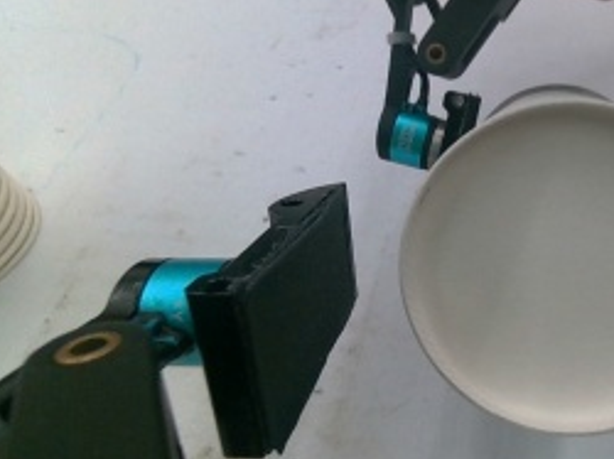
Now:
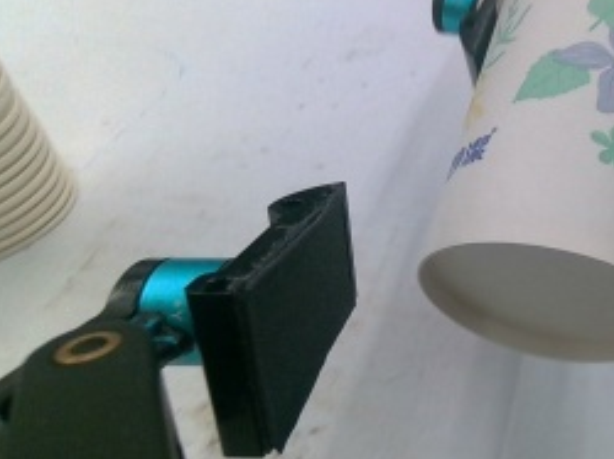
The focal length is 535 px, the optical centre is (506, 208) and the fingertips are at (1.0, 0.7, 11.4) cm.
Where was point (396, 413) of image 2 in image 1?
[403, 444]
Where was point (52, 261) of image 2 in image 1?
[25, 300]
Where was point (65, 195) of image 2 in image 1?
[26, 223]
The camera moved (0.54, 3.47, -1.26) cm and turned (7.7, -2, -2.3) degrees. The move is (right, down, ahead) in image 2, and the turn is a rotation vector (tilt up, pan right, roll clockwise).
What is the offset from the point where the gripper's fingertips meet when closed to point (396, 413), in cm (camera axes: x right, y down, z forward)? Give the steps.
In image 1: (403, 444)
Lens distortion: small
Corrected for the turn = (403, 444) rotated by (-7.7, 2, 2.3) degrees = (404, 529)
Disparity in y = 529 - 413 = 116 px
Pixels from centre = 529 - 208 = 321 px
Depth = (focal length · move down - pixels from centre · move ahead) / disparity = (535 · 3.47 - 321 · (-1.26)) / 116 = (1856.45 - (-404.46)) / 116 = 2260.91 / 116 = 19.5 cm
Right of the camera = (x - centre x) · depth / focal length = (396 - 506) · 19.5 / 535 = -4.0 cm
Down from the camera = (y - centre y) · depth / focal length = (413 - 208) · 19.5 / 535 = 7.5 cm
Offset = (right, down, depth) - fingertips = (-4.0, 7.5, 19.5) - (1.0, 0.7, 11.4) = (-5.0, 6.8, 8.1) cm
Between the fingers? no
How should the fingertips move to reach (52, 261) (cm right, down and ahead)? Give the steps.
In image 1: (25, 300)
Lens distortion: small
Corrected for the turn = (25, 300) rotated by (-7.7, 2, 2.3) degrees = (39, 353)
Disparity in y = 353 - 261 = 92 px
Pixels from centre = 353 - 208 = 145 px
Depth = (focal length · move down - pixels from centre · move ahead) / disparity = (535 · 3.47 - 145 · (-1.26)) / 92 = (1856.45 - (-182.7)) / 92 = 2039.15 / 92 = 22.2 cm
Right of the camera ≈ -19.0 cm
Down from the camera ≈ 2.2 cm
Offset = (right, down, depth) - fingertips = (-19.0, 2.2, 22.2) - (1.0, 0.7, 11.4) = (-20.0, 1.5, 10.8) cm
Between the fingers? no
